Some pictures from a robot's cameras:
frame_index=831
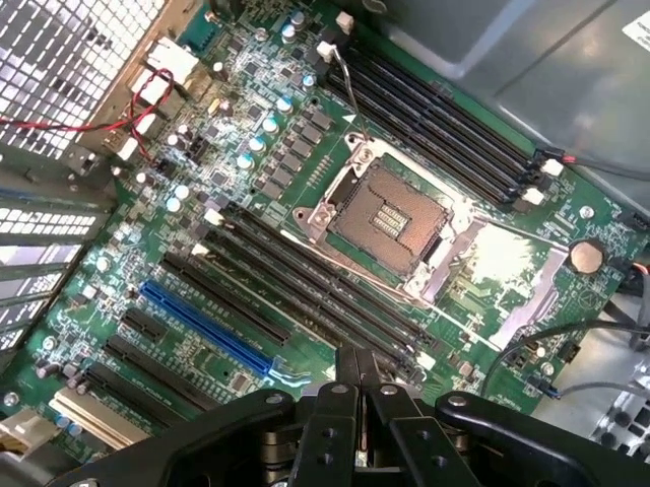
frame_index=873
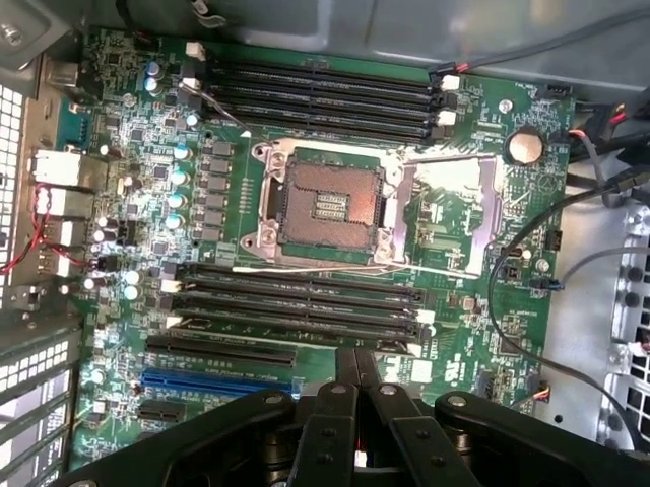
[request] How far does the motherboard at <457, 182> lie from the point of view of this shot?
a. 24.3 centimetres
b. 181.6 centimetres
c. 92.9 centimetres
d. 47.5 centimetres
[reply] a. 24.3 centimetres
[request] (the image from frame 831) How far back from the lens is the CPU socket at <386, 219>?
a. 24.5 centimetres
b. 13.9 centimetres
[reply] a. 24.5 centimetres
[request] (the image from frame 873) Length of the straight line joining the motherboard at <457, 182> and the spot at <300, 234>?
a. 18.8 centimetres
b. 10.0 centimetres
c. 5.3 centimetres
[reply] b. 10.0 centimetres
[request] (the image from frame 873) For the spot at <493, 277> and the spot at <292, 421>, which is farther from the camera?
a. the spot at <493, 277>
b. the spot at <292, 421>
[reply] a. the spot at <493, 277>
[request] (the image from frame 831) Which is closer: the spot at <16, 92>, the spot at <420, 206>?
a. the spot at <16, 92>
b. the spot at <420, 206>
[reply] a. the spot at <16, 92>
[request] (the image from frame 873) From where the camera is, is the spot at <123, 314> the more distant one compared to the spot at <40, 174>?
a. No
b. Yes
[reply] b. Yes
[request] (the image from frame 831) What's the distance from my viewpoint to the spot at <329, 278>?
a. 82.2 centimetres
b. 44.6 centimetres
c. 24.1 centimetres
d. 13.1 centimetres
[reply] c. 24.1 centimetres
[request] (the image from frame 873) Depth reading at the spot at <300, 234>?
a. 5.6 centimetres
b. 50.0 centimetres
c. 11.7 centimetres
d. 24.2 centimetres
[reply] d. 24.2 centimetres
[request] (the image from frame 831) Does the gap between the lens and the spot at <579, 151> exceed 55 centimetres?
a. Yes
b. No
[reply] b. No
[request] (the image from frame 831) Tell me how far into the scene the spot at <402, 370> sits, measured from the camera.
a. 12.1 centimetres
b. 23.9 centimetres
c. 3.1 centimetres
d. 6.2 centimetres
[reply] b. 23.9 centimetres
